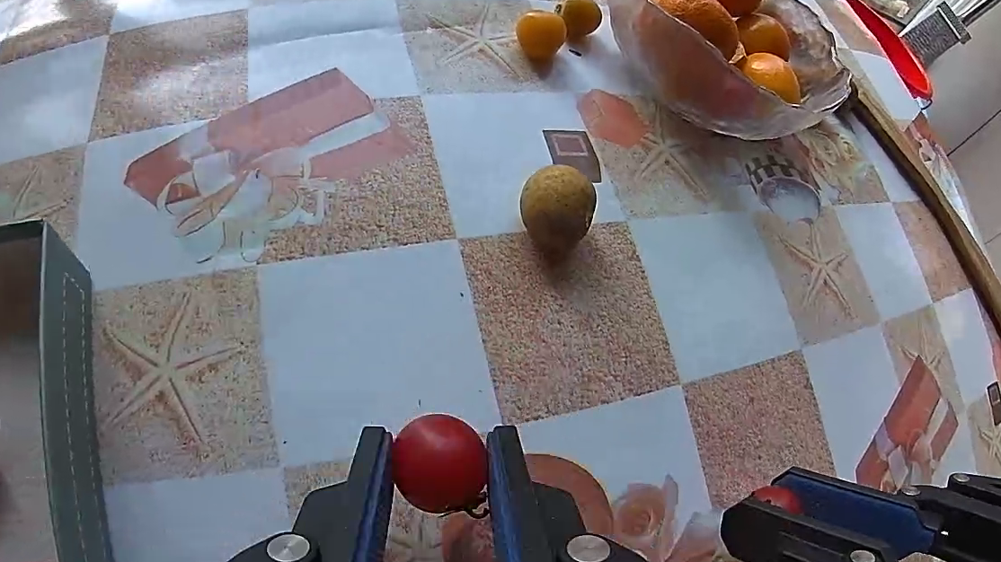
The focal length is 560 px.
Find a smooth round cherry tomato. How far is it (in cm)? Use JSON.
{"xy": [442, 470], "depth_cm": 11.2}
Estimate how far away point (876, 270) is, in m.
0.22
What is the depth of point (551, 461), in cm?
16.1
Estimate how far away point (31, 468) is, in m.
0.13
